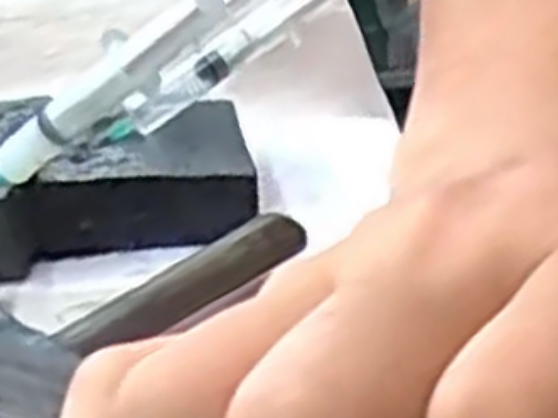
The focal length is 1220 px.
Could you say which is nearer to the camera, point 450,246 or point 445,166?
point 450,246

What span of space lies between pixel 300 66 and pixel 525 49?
40.4cm

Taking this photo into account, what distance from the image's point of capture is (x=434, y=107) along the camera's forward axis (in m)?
0.270

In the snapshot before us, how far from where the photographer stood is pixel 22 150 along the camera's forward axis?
47.4 centimetres

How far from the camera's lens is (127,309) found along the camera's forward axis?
0.411m

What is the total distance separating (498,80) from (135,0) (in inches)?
24.52

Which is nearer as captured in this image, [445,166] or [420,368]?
[420,368]

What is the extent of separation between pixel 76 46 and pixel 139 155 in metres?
0.277

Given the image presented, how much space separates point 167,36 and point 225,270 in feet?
0.281

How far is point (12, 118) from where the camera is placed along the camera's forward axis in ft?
1.834

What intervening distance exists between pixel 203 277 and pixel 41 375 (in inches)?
8.24

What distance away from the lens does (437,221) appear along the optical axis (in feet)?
0.570

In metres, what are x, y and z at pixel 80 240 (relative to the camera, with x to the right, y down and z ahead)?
(-0.079, 0.012, 0.486)

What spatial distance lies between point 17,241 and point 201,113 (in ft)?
0.353

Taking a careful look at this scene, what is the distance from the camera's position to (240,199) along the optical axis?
18.80 inches

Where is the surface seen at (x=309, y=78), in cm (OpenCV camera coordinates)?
(1.7, -7.1, 65.8)

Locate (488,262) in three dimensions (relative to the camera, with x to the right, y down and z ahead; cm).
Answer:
(2.8, 0.7, 16.3)

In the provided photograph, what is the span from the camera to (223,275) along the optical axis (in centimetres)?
43.2

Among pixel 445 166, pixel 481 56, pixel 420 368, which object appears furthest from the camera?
pixel 481 56

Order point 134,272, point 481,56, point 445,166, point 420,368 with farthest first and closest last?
point 134,272
point 481,56
point 445,166
point 420,368

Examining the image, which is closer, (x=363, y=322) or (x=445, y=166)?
(x=363, y=322)

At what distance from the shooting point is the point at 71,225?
1.584 ft

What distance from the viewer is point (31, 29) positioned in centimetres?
80.9
